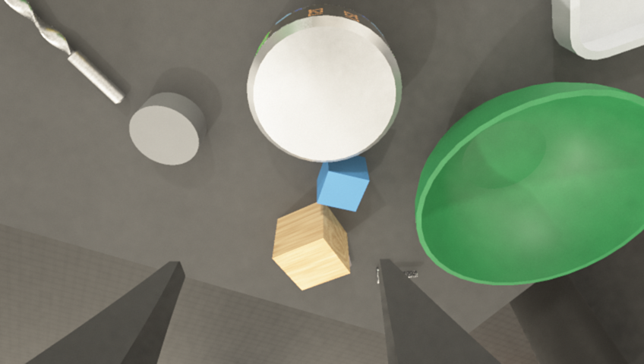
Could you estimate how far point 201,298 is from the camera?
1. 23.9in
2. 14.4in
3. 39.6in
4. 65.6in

4

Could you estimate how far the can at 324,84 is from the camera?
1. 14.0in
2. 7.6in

2

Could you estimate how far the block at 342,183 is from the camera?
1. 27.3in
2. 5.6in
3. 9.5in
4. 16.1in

3

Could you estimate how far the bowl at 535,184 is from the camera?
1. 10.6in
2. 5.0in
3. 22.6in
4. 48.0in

1

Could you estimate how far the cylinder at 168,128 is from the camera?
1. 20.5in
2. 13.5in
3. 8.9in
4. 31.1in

3

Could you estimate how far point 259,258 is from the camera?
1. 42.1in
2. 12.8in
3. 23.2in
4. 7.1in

2

